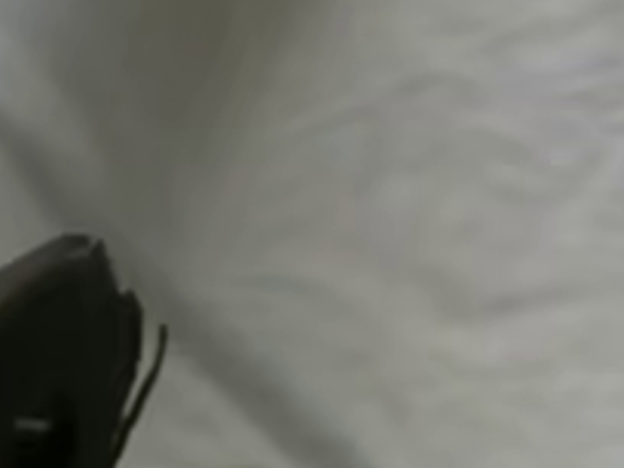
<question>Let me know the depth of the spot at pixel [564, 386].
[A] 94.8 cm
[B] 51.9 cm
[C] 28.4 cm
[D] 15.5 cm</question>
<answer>[C] 28.4 cm</answer>
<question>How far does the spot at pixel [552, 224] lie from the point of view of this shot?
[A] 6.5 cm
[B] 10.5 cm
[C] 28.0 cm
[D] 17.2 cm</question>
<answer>[C] 28.0 cm</answer>
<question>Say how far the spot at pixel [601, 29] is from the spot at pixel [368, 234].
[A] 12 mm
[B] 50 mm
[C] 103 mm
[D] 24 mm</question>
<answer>[C] 103 mm</answer>
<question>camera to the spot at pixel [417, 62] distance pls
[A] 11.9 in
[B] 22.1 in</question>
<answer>[A] 11.9 in</answer>
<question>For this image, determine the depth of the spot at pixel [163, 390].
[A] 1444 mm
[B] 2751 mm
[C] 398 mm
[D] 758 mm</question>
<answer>[C] 398 mm</answer>
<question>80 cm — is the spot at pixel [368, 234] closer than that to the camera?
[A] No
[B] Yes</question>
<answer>[B] Yes</answer>
